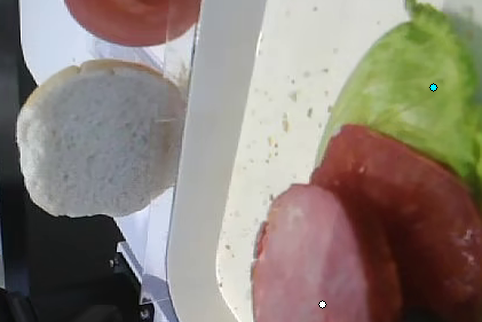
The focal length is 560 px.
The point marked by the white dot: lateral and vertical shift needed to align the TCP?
Right 1.3 centimetres, then up 0.2 centimetres.

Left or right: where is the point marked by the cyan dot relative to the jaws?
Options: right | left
right

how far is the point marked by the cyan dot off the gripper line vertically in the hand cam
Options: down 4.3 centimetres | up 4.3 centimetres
up 4.3 centimetres

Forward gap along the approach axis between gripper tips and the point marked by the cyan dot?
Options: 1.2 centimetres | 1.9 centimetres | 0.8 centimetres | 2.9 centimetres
2.9 centimetres

